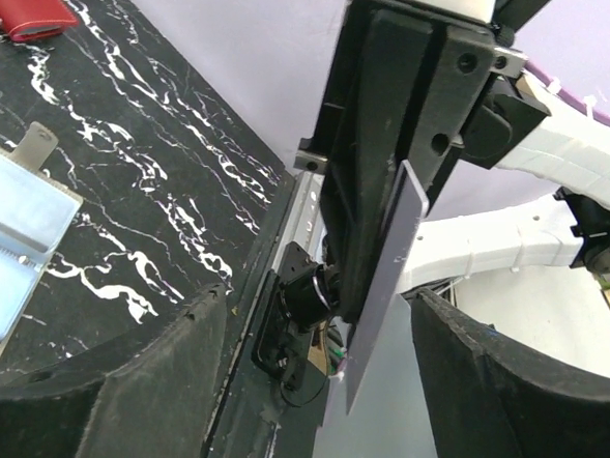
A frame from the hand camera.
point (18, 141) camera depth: 381 millimeters.
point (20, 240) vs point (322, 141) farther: Point (20, 240).
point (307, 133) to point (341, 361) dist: 349 millimeters.
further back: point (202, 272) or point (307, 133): Point (307, 133).
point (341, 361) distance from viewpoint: 572 millimeters.
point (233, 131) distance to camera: 646 millimeters.
